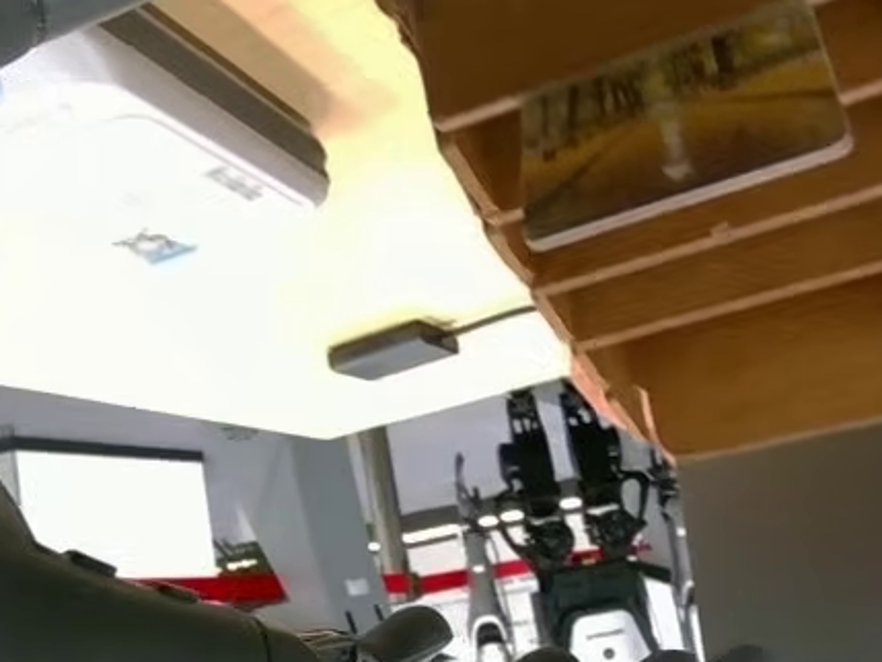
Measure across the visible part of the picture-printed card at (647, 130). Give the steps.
True span ≈ 5.4 cm
Edges: (518, 171), (832, 72)
Span in the image = √((832 − 518)² + (171 − 72)²) = 329 px
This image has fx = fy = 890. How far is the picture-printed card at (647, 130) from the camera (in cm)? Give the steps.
Distance from the camera = focal length × true span ÷ span in the image = 890 × 5.4 ÷ 329 = 14.6 cm
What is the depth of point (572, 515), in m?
2.516
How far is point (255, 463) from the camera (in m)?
1.657
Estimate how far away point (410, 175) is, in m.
0.360
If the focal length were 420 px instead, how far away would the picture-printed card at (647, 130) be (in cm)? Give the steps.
Distance from the camera = focal length × true span ÷ span in the image = 420 × 5.4 ÷ 329 = 6.9 cm
